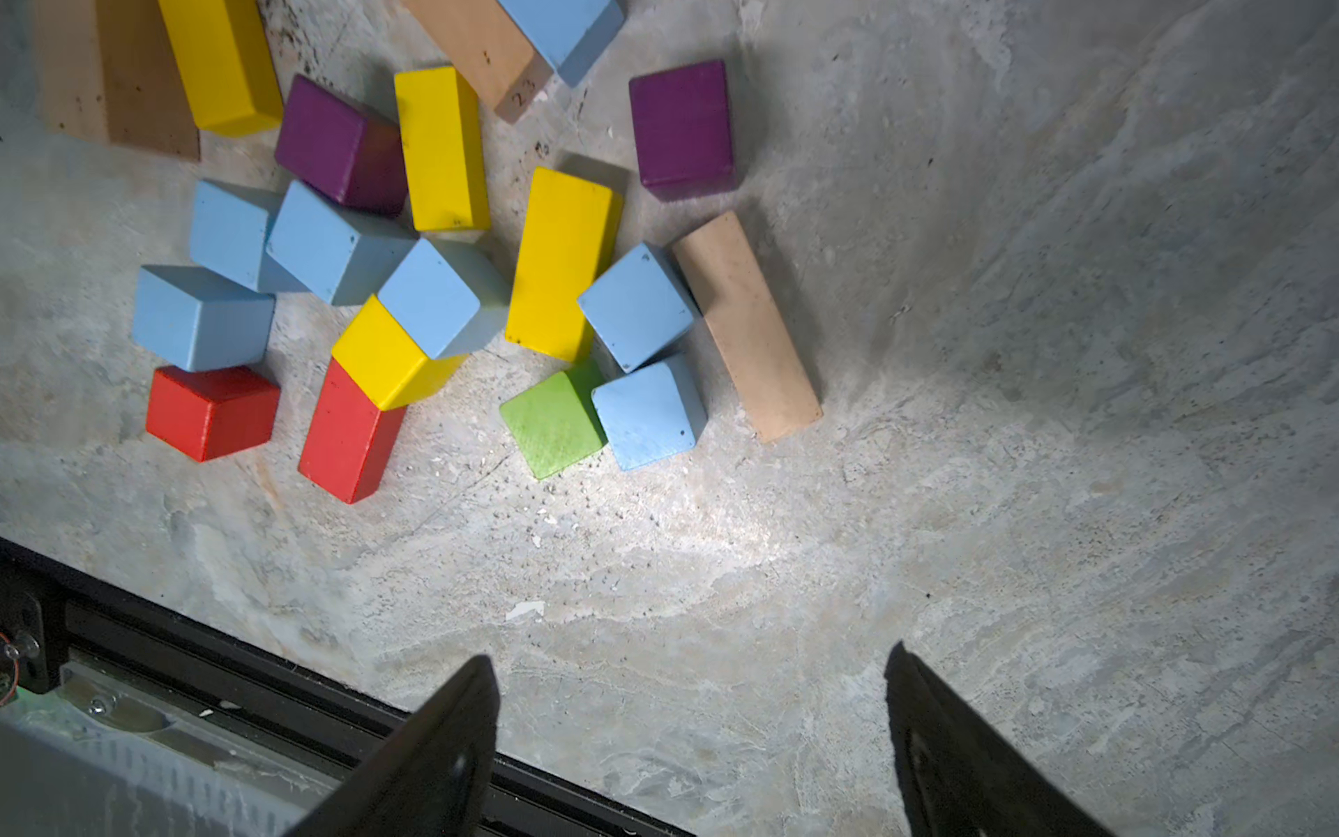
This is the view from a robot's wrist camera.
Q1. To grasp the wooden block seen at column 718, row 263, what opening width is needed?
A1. Just about 2.4 centimeters.

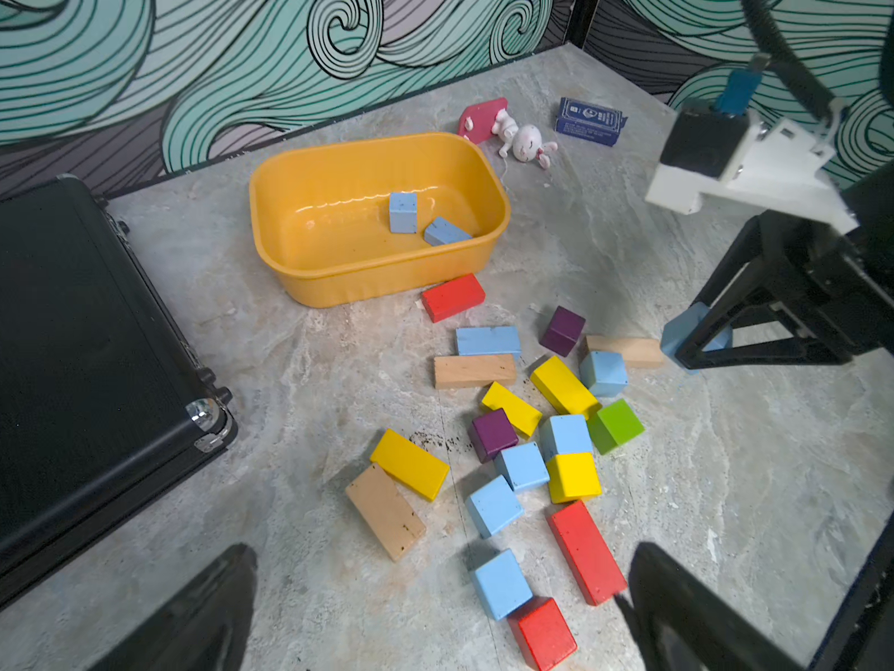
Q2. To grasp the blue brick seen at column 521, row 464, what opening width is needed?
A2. Just about 3.4 centimeters.

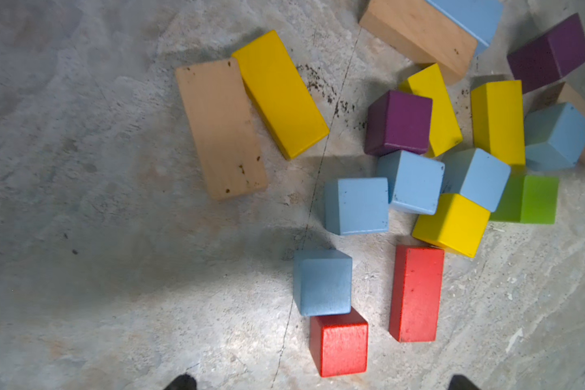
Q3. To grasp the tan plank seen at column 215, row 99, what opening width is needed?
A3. Just about 2.8 centimeters.

